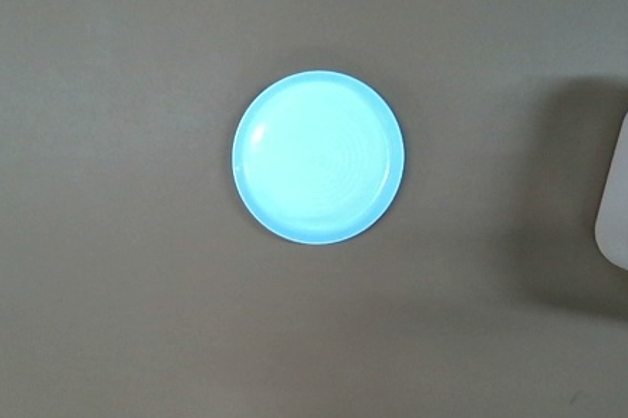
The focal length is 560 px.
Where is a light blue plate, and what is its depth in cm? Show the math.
Position in the image: (316, 146)
Edges: (232, 158), (404, 158)
Size in pixels = 404 - 232 = 172 px
True size ~ 18.6 cm
Depth = focal length * true size / size in pixels = 560 * 18.6 / 172 = 60.6 cm
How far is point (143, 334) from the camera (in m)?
0.66
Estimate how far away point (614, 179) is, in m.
0.57
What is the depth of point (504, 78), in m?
0.59
